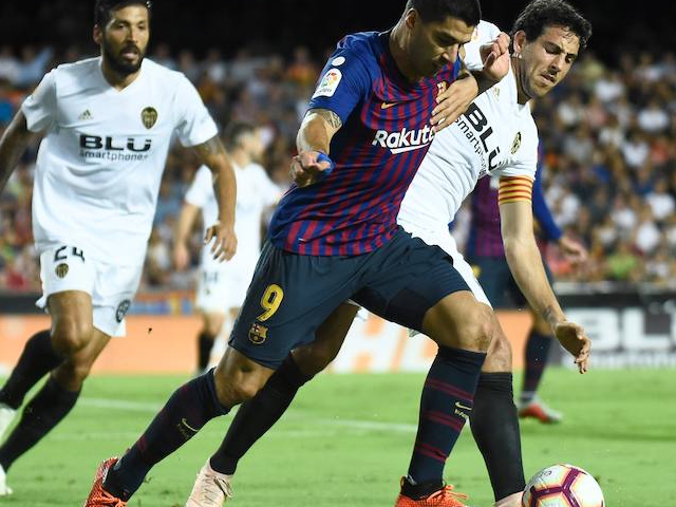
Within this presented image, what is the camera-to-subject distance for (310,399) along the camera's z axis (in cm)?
2827

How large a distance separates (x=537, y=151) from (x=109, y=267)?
9.93 ft

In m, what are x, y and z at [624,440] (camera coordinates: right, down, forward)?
(2.06, 1.34, 20.65)

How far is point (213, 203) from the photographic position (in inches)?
1087

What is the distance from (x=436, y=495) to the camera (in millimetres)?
11294

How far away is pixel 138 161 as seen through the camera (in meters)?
15.1

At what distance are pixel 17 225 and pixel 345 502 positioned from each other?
83.3ft

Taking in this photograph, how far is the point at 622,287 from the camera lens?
38.7m

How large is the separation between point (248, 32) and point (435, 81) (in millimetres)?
41543

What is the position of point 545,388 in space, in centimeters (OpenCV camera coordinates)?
(223, 145, 3098)

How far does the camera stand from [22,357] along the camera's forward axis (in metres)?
15.3

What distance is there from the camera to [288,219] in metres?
11.5

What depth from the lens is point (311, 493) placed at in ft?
49.3

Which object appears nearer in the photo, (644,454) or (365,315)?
(365,315)

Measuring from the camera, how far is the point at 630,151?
48113 mm

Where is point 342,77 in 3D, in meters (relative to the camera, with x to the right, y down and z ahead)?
(0.02, -0.66, 10.80)

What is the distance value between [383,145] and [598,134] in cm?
3761

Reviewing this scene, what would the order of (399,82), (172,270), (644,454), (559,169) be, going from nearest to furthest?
(399,82), (644,454), (172,270), (559,169)

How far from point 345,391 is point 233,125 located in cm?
371

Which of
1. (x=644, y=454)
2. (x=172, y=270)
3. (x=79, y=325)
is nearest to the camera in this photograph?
(x=79, y=325)

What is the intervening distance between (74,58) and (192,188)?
19768 mm

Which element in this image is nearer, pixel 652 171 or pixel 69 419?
pixel 69 419

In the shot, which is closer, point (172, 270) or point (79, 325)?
point (79, 325)
